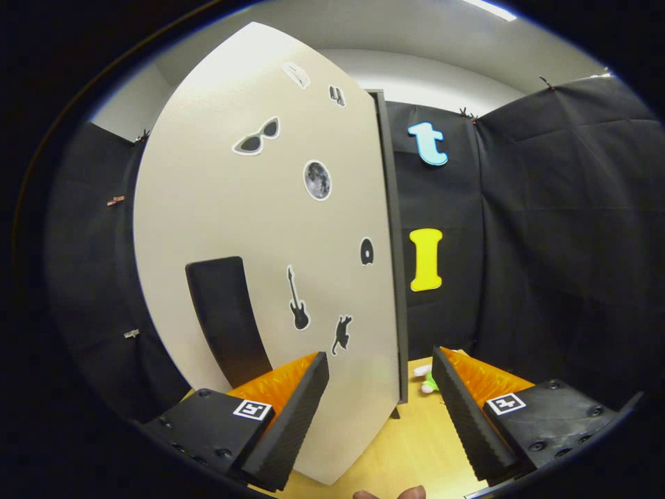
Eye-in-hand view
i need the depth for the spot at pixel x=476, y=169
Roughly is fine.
105 centimetres
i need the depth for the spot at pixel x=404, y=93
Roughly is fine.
104 centimetres
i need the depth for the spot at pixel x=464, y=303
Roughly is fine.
108 centimetres
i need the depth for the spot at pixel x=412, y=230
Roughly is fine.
104 centimetres
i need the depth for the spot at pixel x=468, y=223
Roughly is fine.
106 centimetres
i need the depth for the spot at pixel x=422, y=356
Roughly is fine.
110 centimetres
